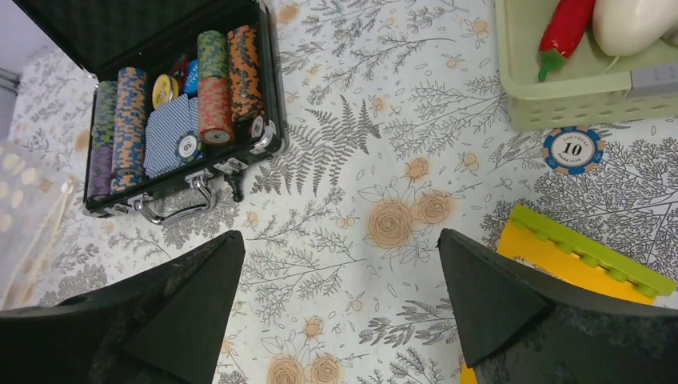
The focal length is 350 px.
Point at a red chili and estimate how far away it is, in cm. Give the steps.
Pixel: (571, 19)
Edge pixels: (545, 30), (577, 45)
Apparent size = sqrt((577 - 545)**2 + (45 - 30)**2) = 35 px
Actual size ~ 2.6 cm
Depth = focal length * actual size / apparent size = 350 * 2.6 / 35 = 26.0 cm
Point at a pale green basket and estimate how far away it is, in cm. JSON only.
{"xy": [580, 98], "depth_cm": 22.2}
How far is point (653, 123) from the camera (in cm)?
24.8
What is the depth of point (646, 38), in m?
0.24
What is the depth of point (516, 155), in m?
0.28
